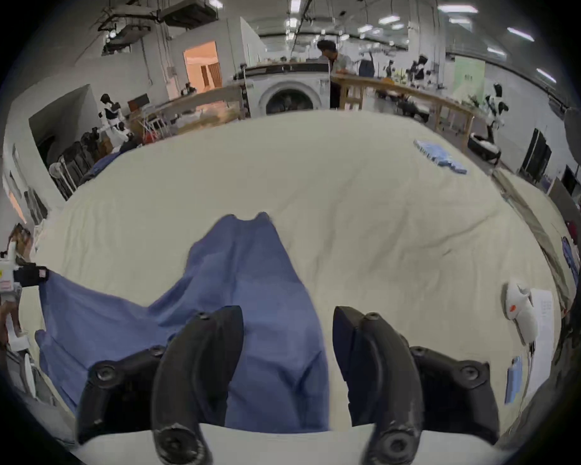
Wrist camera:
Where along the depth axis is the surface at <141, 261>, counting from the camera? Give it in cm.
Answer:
23.1cm
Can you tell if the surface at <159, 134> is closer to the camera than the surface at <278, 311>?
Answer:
no
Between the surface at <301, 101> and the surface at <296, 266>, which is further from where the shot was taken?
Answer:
the surface at <301, 101>
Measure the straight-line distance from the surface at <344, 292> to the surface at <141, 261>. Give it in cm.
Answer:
31.2cm
